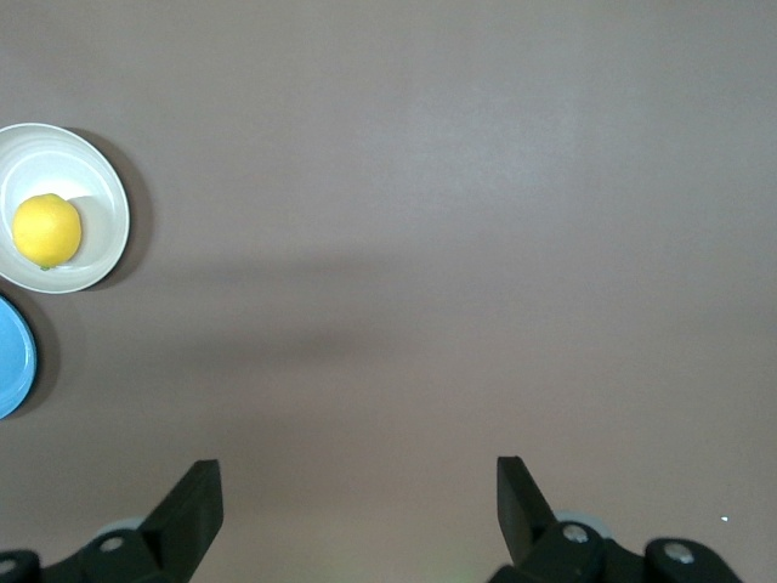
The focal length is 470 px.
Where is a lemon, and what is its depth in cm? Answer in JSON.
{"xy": [46, 228], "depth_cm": 51.1}
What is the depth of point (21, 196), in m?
0.560
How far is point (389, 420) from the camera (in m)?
0.603
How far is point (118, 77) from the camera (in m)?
0.538
